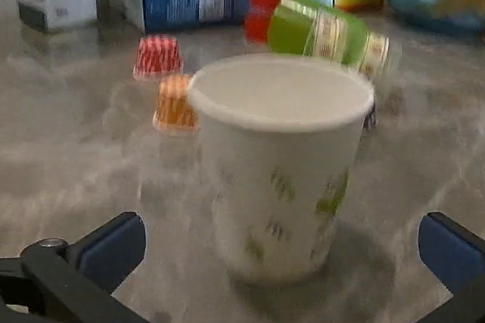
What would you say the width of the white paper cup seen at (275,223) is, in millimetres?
~57mm.

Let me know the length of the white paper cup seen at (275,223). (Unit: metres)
~0.098m.

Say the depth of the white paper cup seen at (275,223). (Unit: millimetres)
~159mm.

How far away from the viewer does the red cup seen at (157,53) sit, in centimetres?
~39.4cm.

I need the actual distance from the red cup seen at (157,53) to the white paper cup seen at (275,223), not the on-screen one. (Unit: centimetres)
~27.8cm.

